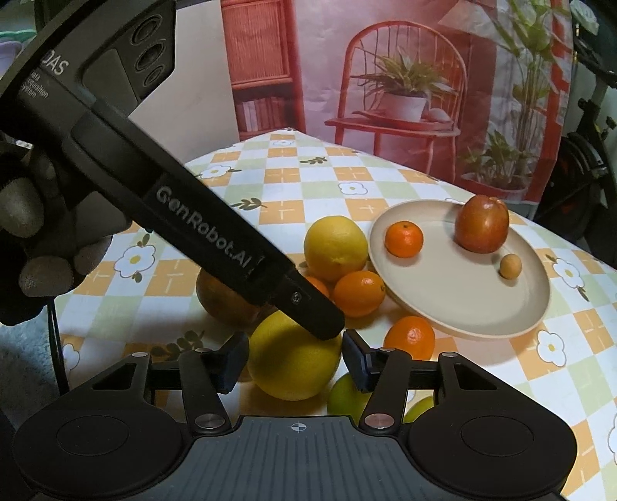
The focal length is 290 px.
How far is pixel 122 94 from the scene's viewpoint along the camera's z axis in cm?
10.5

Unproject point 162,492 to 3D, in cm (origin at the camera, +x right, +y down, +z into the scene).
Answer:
(-2.3, 3.9, 3.5)

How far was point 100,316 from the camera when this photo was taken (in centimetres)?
24.2

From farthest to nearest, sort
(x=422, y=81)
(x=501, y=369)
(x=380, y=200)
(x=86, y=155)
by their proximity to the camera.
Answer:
(x=422, y=81) > (x=380, y=200) > (x=501, y=369) > (x=86, y=155)

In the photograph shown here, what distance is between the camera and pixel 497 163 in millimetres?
828

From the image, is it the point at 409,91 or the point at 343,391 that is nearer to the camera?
the point at 343,391

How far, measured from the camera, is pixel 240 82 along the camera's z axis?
0.711m

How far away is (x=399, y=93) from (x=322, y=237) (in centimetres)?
76.0

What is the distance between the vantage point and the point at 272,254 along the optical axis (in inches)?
3.43

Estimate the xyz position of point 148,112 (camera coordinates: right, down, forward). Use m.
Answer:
(-0.656, -0.692, 1.011)

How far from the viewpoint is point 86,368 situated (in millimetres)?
198

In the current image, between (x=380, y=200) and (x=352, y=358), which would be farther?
(x=380, y=200)

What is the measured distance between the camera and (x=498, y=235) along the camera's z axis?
238 millimetres

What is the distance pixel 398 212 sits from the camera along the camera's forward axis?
30.1 cm

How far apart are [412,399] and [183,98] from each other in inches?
49.98

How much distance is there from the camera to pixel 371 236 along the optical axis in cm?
26.7

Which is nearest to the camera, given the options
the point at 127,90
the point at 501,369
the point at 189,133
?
the point at 127,90

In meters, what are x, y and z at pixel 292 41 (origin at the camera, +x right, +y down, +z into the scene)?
(-0.013, -0.641, 0.624)

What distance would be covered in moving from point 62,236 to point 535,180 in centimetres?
135.7

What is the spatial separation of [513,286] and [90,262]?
1.113 ft

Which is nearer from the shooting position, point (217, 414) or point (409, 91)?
point (217, 414)

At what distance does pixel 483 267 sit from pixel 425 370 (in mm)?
230

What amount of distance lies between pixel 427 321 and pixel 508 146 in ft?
3.341
